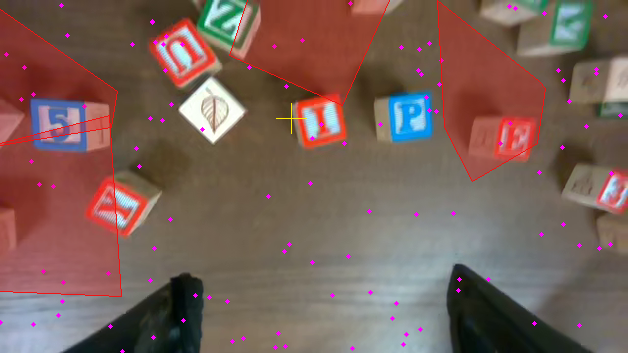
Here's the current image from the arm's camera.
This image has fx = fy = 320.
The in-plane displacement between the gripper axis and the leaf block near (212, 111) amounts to 0.064 meters left and 0.021 meters up.
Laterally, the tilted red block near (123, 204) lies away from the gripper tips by 0.123 meters left.
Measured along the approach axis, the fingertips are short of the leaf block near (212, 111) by 0.129 meters.
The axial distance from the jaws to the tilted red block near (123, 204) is 0.105 meters.
